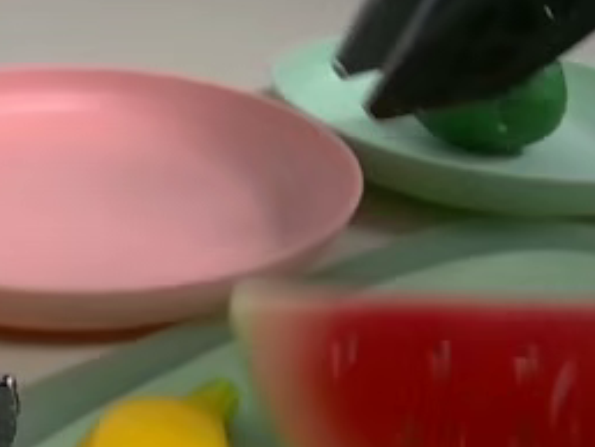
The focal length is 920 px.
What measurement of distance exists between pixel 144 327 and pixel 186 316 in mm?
13

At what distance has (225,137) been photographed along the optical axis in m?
0.383

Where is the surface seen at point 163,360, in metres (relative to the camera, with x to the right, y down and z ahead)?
(-0.037, 0.038, 0.248)

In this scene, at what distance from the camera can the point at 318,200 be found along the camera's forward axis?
0.331 m

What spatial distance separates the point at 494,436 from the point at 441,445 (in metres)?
0.011

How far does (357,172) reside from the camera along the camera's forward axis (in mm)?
326

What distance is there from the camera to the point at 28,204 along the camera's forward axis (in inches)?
13.11

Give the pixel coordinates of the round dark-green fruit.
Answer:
(503, 112)

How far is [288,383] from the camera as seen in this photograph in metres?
0.186

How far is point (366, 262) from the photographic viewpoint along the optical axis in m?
0.320

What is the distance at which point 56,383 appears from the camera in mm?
231

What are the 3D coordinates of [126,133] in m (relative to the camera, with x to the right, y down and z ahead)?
(-0.074, -0.038, 0.396)

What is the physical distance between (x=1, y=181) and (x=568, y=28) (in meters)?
0.220

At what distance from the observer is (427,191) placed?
0.355 meters

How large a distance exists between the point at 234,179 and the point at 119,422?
188 millimetres
